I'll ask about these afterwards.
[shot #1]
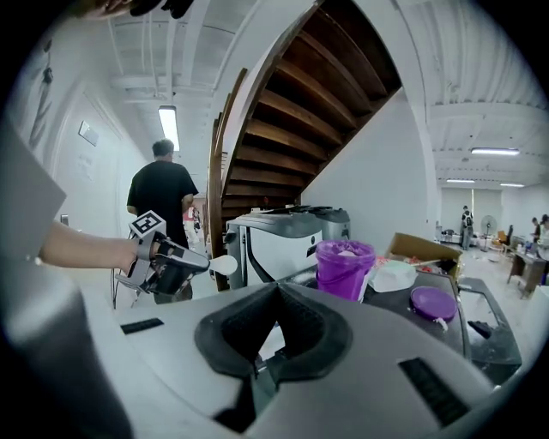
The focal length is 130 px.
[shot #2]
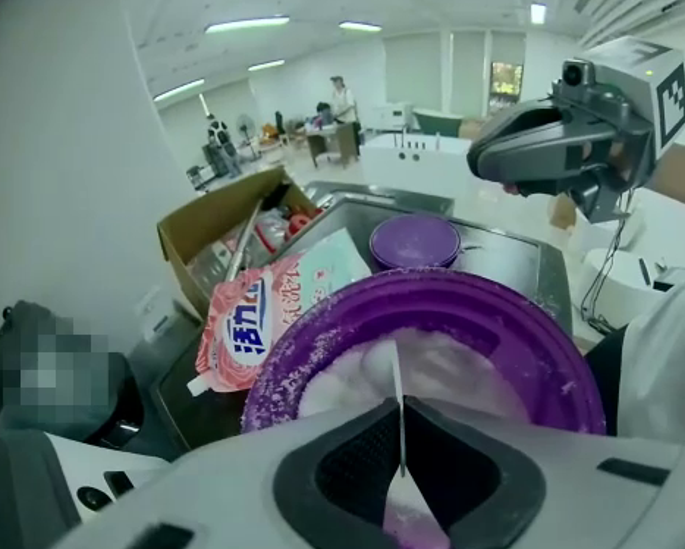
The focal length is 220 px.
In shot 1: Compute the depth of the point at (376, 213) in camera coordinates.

1.23m

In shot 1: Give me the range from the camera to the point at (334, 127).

1.26m

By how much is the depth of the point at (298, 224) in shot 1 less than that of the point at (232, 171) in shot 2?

4.18m

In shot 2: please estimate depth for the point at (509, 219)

2.04m

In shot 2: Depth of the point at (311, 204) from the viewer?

0.90m

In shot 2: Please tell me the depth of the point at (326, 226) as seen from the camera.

0.51m

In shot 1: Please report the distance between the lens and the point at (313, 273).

0.51m

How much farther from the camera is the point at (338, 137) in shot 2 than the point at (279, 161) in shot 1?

2.24m

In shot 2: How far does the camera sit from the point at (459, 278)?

0.12m

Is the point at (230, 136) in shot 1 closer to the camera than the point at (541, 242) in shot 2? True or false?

False

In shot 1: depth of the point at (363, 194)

1.33m

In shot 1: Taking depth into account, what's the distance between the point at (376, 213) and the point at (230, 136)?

1.97m

